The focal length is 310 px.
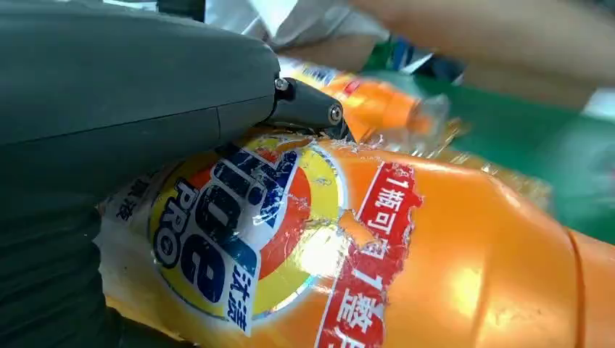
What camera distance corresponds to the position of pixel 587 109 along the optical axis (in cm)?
50.3

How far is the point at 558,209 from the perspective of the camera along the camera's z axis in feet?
0.951

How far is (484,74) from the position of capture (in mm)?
550

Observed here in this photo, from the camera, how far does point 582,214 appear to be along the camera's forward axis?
0.284m
